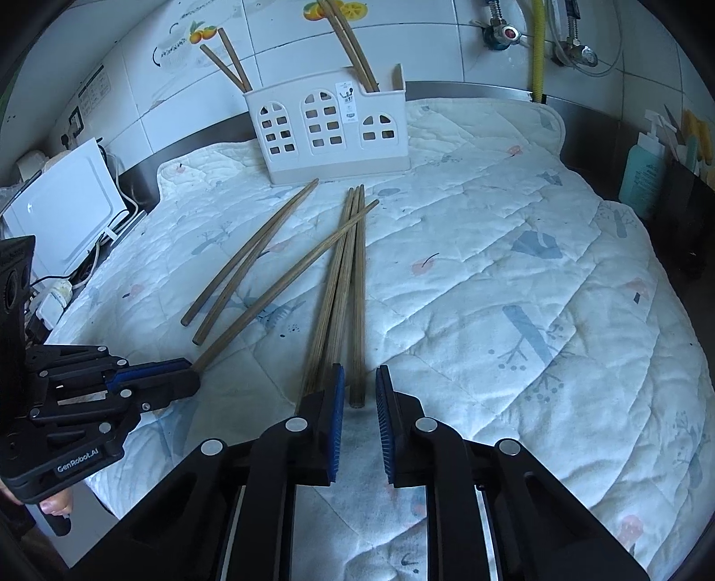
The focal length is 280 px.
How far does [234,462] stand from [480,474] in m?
0.071

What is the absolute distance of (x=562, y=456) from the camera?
0.273 ft

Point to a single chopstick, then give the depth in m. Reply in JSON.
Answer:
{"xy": [279, 286], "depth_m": 0.189}

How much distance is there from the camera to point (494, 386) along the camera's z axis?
117 millimetres

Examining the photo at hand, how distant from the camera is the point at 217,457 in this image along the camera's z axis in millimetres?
61

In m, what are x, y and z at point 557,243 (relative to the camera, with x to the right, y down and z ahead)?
(0.163, -0.049, 0.176)

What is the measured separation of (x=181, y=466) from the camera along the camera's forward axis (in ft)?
0.178

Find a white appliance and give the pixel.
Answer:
(67,209)

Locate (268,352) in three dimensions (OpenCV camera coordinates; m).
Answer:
(-0.051, 0.029, 0.154)

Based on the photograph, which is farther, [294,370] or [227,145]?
[227,145]

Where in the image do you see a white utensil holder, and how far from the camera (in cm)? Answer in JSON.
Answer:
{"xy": [330, 129], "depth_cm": 27.4}

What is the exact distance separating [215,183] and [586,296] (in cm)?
56.1

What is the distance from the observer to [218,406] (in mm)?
133

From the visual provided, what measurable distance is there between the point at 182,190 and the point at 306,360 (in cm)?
53.4

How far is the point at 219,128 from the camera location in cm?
38.9

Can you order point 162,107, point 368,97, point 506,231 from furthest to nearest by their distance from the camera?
1. point 162,107
2. point 368,97
3. point 506,231

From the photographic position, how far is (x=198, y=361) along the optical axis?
155mm

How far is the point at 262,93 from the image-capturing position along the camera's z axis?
24.2 cm

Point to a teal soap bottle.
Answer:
[643, 174]

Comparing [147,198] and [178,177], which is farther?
[147,198]

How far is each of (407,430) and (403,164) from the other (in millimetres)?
312
